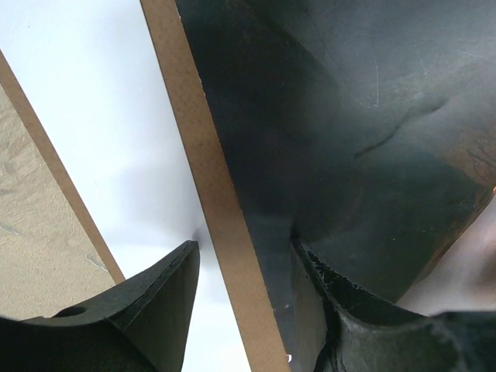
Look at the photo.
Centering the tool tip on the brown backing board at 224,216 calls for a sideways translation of 0.3 inches to the left.
